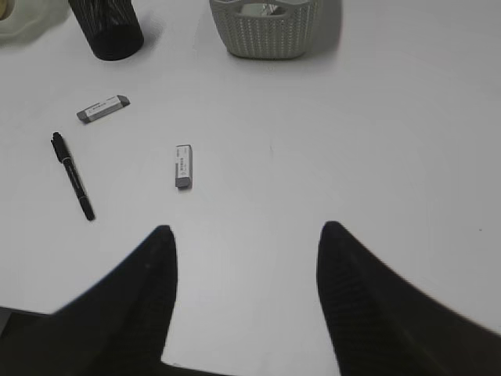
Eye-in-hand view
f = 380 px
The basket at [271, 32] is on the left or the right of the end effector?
I'm going with right.
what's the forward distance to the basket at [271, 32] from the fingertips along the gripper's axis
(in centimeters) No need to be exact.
Around 41 cm to go.
